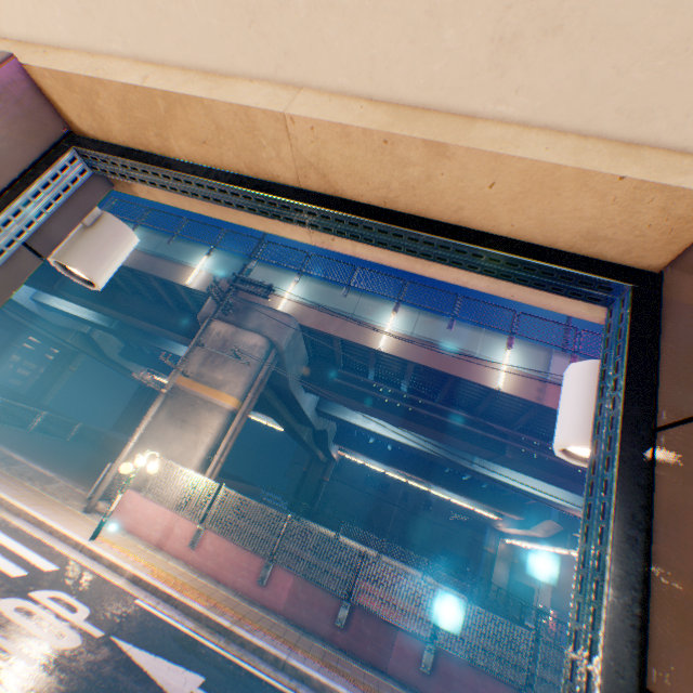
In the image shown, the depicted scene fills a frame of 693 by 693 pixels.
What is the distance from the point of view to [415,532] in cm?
4912

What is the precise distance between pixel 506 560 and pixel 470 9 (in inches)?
1787

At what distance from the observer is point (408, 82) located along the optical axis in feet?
3.56

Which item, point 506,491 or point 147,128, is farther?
point 506,491

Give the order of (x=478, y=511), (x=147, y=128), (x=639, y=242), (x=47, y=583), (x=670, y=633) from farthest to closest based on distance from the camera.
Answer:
1. (x=478, y=511)
2. (x=47, y=583)
3. (x=147, y=128)
4. (x=639, y=242)
5. (x=670, y=633)

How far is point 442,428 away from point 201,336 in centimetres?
1152

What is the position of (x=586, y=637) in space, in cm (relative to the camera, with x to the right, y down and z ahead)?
(55, 66, 79)

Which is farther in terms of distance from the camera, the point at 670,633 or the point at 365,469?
the point at 365,469

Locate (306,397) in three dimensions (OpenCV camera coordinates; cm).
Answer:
(-235, 306, 2064)

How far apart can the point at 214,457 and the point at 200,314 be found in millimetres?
6342

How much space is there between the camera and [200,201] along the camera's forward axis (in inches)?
70.9

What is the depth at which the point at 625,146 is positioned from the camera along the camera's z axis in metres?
1.00

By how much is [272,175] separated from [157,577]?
10.1 metres

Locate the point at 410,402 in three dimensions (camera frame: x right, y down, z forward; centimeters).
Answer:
(322, 279, 1733)

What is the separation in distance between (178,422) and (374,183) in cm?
1421

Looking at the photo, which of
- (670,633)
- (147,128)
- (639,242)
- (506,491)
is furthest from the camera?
(506,491)

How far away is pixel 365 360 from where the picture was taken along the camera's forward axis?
16.9m

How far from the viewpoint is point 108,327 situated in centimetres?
2741

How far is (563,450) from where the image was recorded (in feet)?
5.16

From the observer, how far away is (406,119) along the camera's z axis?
112cm

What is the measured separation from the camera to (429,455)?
884 inches

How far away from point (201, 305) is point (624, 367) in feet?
67.3

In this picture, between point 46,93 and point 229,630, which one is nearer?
point 46,93
